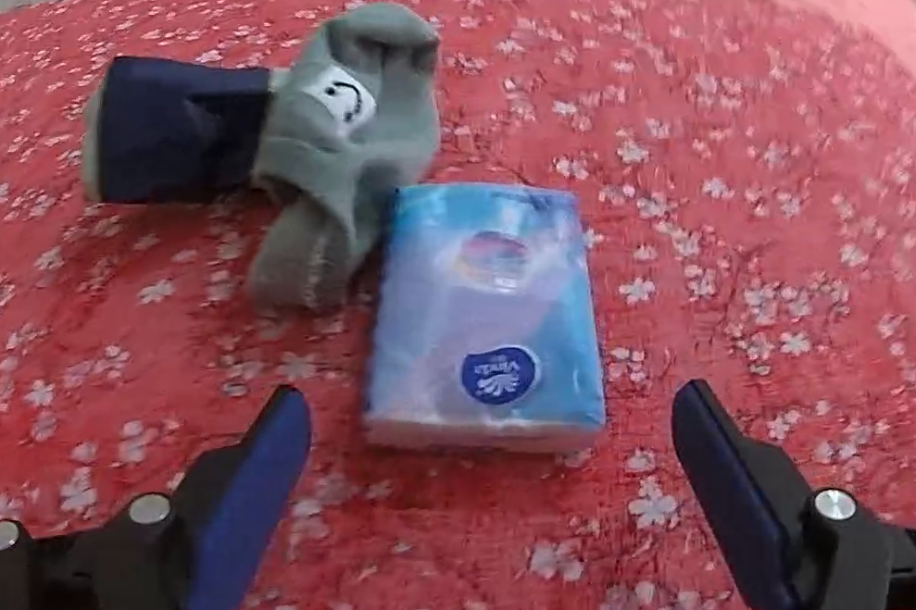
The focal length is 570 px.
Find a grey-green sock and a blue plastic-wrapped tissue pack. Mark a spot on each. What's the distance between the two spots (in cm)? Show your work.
Grey-green sock: at (350, 132), depth: about 15.7 cm
Blue plastic-wrapped tissue pack: at (484, 329), depth: about 13.2 cm
Difference in the image plane: about 6.5 cm
Depth difference = 15.7 - 13.2 = 2.5 cm
Straight-line distance = sqrt(difference in the image plane^2 + depth difference^2) = sqrt(6.5^2 + 2.5^2) = 7.0 cm
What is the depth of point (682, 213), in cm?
19.4
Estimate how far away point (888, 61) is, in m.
0.320
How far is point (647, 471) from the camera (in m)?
0.132
